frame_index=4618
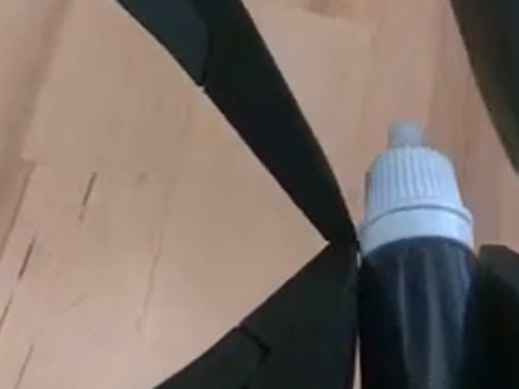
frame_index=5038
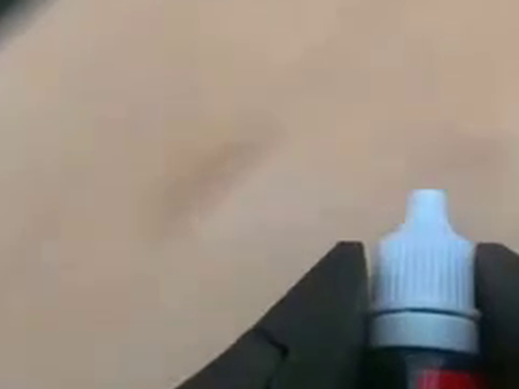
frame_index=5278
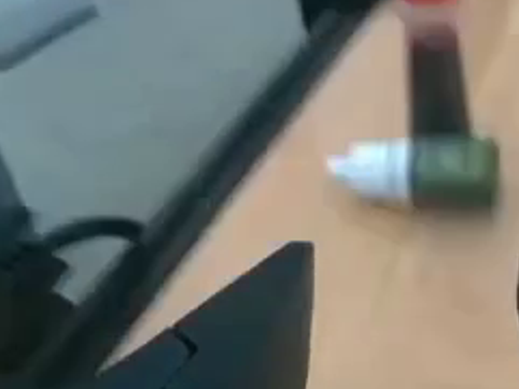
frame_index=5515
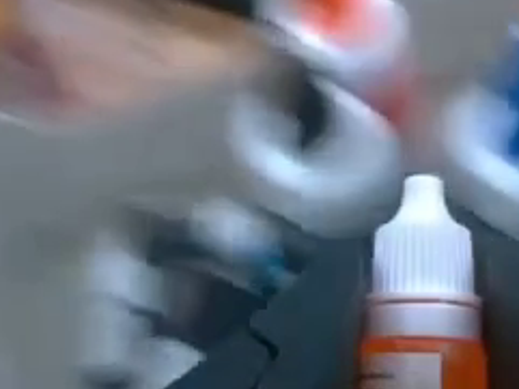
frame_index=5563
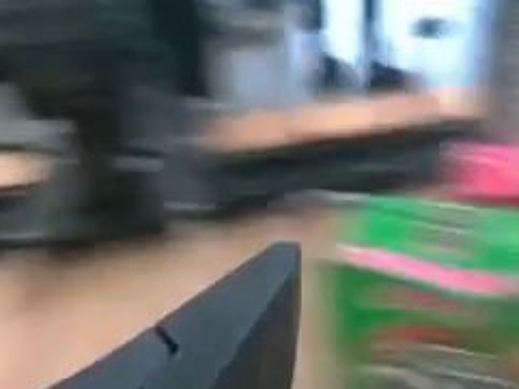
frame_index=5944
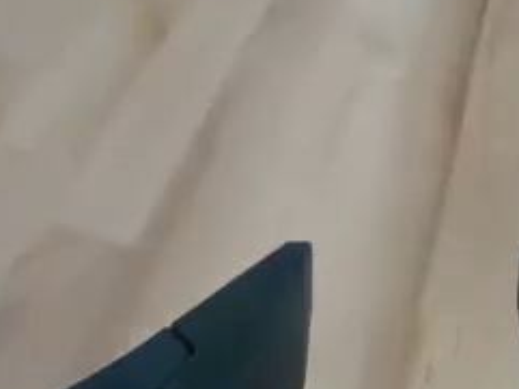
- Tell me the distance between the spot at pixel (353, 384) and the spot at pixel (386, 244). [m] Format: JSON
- {"value_m": 0.074}
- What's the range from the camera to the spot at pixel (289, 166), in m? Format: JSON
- {"value_m": 0.373}
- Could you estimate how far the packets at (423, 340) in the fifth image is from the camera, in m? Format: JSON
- {"value_m": 0.212}
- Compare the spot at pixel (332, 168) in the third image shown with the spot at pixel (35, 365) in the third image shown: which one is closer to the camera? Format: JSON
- {"value": "spot at pixel (35, 365) in the third image shown"}
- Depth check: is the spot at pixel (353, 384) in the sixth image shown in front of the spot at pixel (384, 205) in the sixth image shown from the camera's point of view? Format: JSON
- {"value": true}
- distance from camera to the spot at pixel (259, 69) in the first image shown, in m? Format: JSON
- {"value_m": 0.096}
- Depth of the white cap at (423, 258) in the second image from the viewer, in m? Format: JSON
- {"value_m": 0.093}
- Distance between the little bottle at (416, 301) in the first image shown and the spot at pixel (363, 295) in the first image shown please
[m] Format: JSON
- {"value_m": 0.009}
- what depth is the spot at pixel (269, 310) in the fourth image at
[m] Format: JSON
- {"value_m": 0.082}
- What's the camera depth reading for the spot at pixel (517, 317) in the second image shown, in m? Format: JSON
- {"value_m": 0.078}
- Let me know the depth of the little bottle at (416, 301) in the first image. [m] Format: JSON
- {"value_m": 0.090}
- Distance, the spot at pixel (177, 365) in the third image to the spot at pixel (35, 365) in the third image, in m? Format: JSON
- {"value_m": 0.119}
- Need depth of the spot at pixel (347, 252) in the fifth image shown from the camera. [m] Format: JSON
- {"value_m": 0.218}
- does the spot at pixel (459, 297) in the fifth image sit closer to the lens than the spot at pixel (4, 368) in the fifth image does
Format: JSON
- {"value": true}
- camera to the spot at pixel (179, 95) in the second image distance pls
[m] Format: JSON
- {"value_m": 0.129}
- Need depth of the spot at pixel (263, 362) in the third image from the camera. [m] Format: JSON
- {"value_m": 0.077}
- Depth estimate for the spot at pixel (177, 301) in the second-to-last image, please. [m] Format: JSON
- {"value_m": 0.415}
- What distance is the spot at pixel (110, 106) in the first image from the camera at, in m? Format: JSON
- {"value_m": 0.209}
